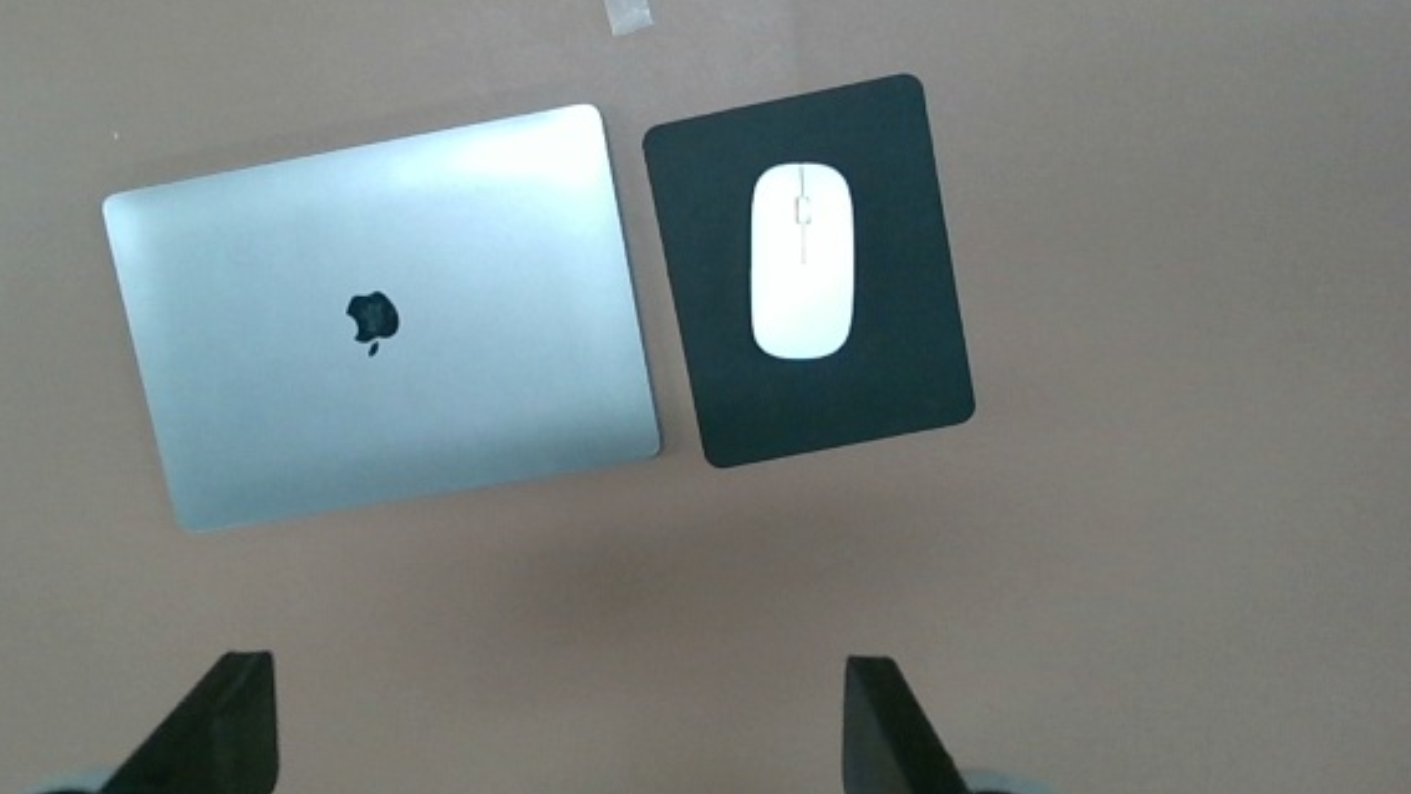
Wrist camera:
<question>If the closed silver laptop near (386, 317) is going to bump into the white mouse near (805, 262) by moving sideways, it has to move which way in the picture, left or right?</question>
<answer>Right.</answer>
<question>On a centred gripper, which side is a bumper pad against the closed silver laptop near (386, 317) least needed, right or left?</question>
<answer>Right.</answer>
